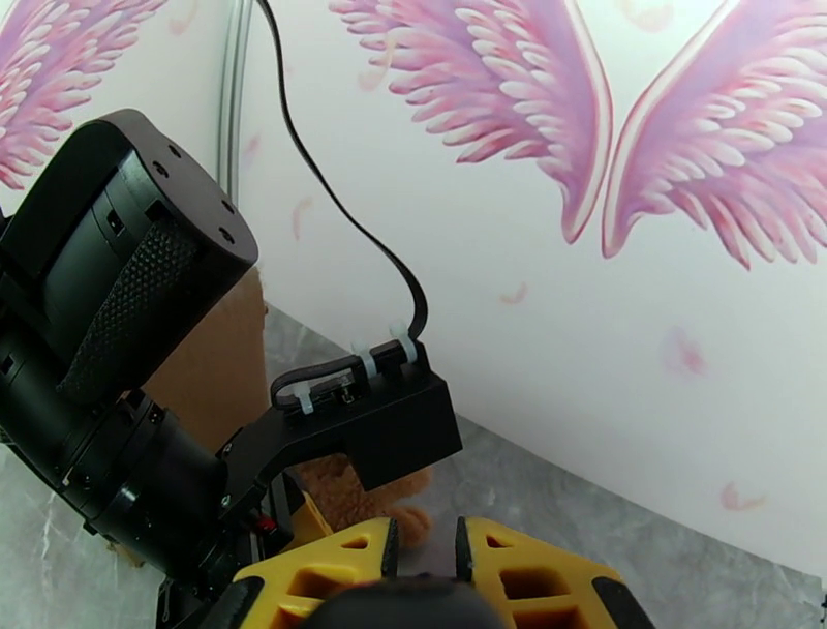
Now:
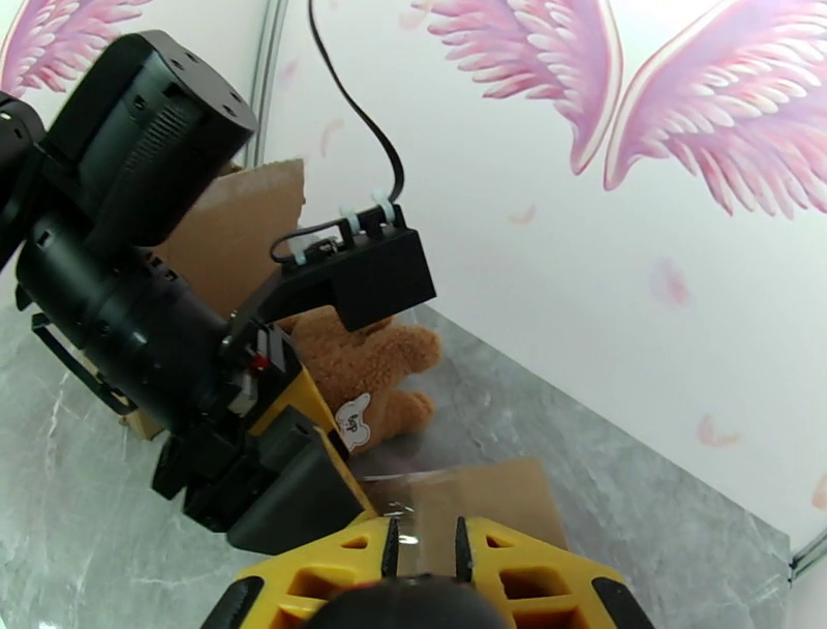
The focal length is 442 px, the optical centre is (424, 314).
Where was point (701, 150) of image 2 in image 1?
[710, 198]
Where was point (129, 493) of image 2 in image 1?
[125, 620]
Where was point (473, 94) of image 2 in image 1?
[446, 160]
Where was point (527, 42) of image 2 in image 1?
[501, 93]
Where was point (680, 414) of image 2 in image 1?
[702, 485]
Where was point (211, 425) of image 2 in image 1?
moved
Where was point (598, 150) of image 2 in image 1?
[592, 212]
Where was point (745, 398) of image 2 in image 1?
[771, 460]
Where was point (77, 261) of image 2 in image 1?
moved
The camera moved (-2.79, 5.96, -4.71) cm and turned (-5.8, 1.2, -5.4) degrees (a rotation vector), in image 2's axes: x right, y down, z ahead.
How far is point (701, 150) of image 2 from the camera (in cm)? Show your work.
Match in image 1: (710, 198)
Lens distortion: too large to triangulate
Estimated depth ~ 36.2 cm
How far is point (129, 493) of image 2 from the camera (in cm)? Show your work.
Match in image 1: (125, 620)
Lens distortion: too large to triangulate
Estimated depth ~ 29.5 cm
